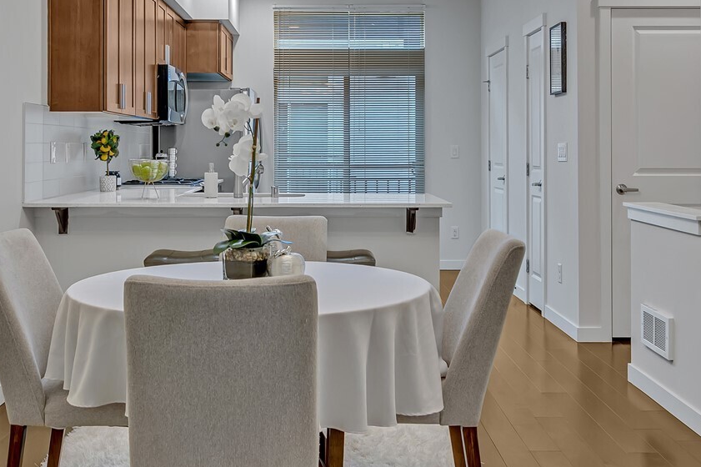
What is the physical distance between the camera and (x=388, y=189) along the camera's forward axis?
7.58 meters

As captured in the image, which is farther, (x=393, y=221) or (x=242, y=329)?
(x=393, y=221)

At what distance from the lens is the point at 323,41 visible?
7448 millimetres

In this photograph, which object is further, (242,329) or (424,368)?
(424,368)

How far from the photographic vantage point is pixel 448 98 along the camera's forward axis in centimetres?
751

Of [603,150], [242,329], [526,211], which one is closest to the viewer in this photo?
[242,329]

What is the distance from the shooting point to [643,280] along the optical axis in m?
3.83

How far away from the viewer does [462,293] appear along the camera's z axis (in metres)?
2.76

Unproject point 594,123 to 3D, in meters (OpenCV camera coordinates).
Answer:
(1.41, -0.64, 4.67)

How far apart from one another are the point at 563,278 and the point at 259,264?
331cm

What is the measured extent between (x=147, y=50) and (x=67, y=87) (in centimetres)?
105

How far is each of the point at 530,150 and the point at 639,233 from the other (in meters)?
1.99

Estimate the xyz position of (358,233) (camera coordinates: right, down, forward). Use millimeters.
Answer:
(39, -3, 4046)

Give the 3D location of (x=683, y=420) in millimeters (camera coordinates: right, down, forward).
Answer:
(1371, 765, 3458)

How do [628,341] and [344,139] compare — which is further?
[344,139]

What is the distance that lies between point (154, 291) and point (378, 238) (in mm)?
2479

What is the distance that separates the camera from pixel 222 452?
5.66 feet

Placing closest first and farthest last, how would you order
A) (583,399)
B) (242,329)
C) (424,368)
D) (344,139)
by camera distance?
(242,329) → (424,368) → (583,399) → (344,139)

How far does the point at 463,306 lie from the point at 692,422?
1318mm

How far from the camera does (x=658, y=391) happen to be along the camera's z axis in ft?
12.2

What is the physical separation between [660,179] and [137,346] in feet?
12.5

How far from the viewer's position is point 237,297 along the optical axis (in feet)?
5.31

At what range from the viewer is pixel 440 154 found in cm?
757
